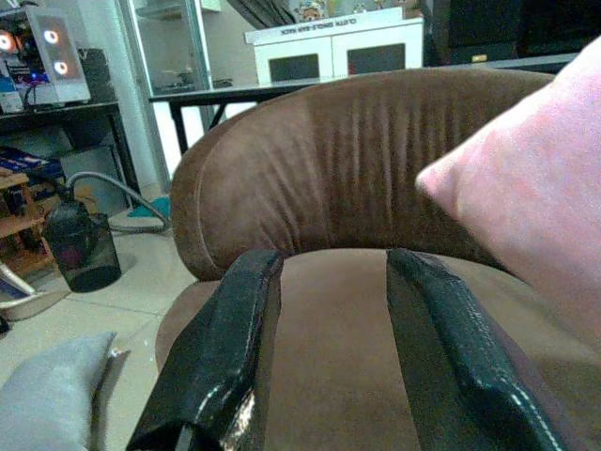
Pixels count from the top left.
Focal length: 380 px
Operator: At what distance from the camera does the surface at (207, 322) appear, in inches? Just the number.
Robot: 2.7
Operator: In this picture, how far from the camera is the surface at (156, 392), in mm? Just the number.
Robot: 59
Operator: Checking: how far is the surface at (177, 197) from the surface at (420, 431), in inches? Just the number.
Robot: 26.9
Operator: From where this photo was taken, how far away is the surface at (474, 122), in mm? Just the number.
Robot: 701
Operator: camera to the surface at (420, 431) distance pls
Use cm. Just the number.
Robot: 7.9
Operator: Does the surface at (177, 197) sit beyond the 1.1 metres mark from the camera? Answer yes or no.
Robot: No
